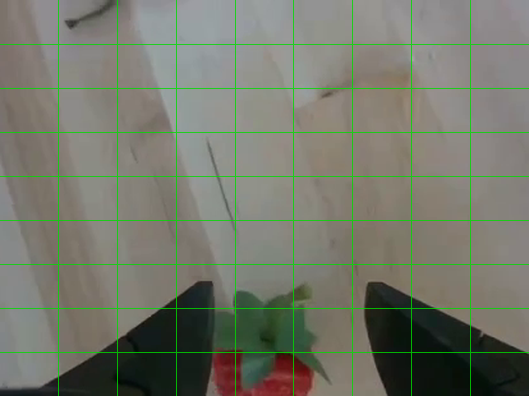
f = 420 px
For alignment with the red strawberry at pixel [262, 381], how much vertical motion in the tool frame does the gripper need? Down: 2.6cm.
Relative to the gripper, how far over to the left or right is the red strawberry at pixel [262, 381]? Left: 1.0cm.
